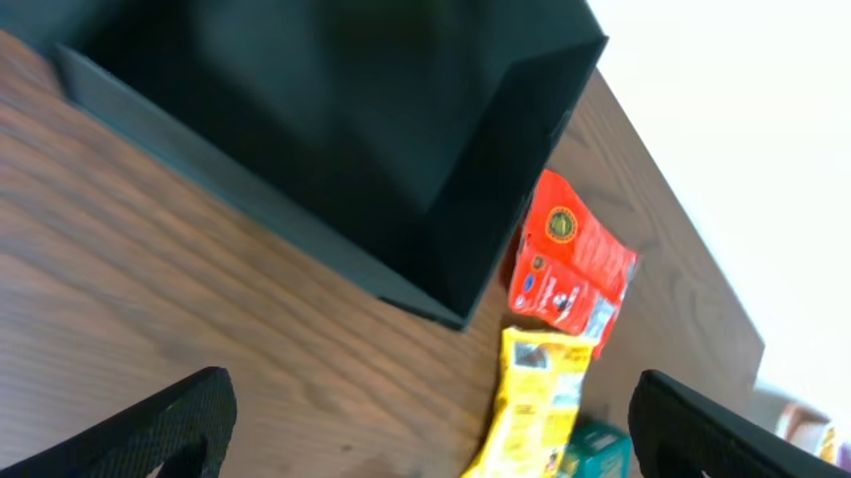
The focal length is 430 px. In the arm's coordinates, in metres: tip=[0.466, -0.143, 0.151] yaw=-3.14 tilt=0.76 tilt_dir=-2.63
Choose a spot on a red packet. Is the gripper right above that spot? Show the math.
Red packet: at (575, 270)
Going straight down, the gripper lands at: (226, 277)
Gap right in the picture ~ 0.251 m
Gap up in the picture ~ -0.017 m
Picture right, in the arm's axes = (cos(yaw), sin(yaw)) = (cos(-3.14), sin(-3.14)) = (-1.000, -0.002)
Picture up, in the arm's axes = (-sin(yaw), cos(yaw)) = (0.002, -1.000)
Move = gap right * picture right + gap up * picture up = 0.251 * (-1.000, -0.002) + (-0.017) * (0.002, -1.000) = (-0.251, 0.016) m
Target = tip + move = (0.466, -0.143) + (-0.251, 0.016) = (0.215, -0.127) m
Length of the move = sqrt((-0.251)**2 + 0.016**2) = 0.252 m
Lined up (within 0.02 m)? 0.252 >= 0.02, so no
